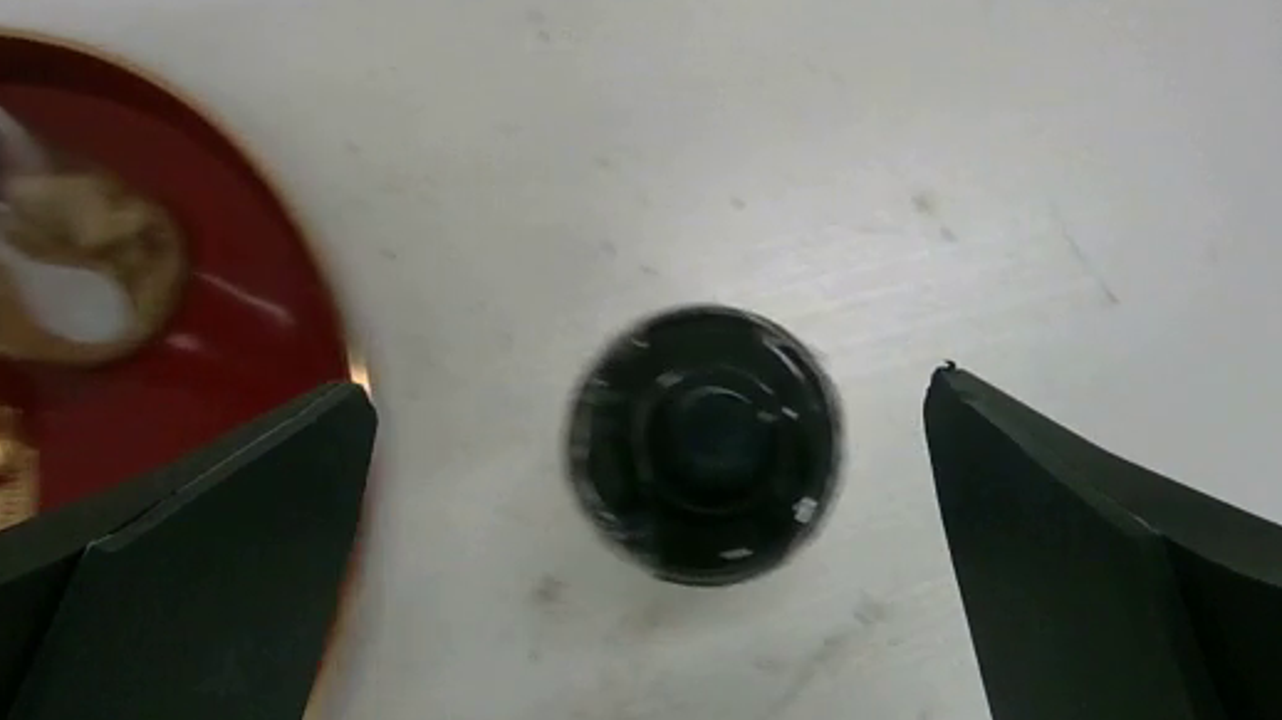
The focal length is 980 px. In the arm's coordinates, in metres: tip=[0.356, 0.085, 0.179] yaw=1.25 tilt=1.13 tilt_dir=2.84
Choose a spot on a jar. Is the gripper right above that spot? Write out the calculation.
Jar: at (21, 253)
Where the gripper would land: (661, 426)
Offset right in the picture ≈ -0.167 m
Offset up in the picture ≈ 0.051 m
Picture right, in the arm's axes = (cos(yaw), sin(yaw)) = (cos(1.25), sin(1.25)) = (0.315, 0.949)
Picture up, in the arm's axes = (-sin(yaw), cos(yaw)) = (-0.949, 0.315)
Move = offset right × picture right + offset up × picture up = -0.167 × (0.315, 0.949) + 0.051 × (-0.949, 0.315) = (-0.101, -0.142) m
Target = tip + move = (0.356, 0.085) + (-0.101, -0.142) = (0.255, -0.057) m
Distance to move = √((-0.101)² + (-0.142)²) = 0.174 m
Lined up (within 0.02 m)? 0.174 ≥ 0.02, so no
